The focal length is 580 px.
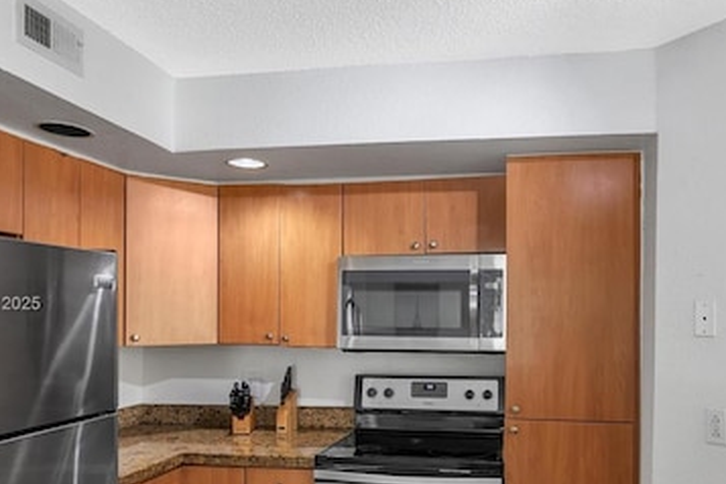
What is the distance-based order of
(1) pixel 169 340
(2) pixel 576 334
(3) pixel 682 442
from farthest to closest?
(1) pixel 169 340, (2) pixel 576 334, (3) pixel 682 442

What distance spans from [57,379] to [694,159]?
6.74 ft

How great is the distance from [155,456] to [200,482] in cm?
23

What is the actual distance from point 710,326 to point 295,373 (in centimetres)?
202

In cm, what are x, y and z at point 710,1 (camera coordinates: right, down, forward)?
(103, -70, 167)

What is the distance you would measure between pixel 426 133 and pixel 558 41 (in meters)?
0.55

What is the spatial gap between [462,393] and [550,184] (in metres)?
1.05

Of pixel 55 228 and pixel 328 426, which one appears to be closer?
pixel 55 228

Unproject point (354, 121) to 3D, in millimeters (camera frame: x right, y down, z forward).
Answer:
(-16, -452, 2292)

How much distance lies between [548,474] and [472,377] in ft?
2.18

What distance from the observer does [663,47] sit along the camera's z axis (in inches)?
76.6

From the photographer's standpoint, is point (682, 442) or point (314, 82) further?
point (314, 82)

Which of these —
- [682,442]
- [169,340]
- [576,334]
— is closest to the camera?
[682,442]

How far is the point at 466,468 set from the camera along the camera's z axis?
86.8 inches

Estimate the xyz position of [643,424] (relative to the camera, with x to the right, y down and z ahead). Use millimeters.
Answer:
(1067, 688, 2023)

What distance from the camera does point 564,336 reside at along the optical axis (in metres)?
2.16

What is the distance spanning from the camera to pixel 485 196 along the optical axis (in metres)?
2.60

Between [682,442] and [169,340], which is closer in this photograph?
[682,442]

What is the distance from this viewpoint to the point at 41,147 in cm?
232

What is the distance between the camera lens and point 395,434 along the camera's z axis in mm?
2686

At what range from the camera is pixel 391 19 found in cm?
193

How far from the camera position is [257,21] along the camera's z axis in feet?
6.54

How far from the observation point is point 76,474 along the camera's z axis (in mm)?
1773
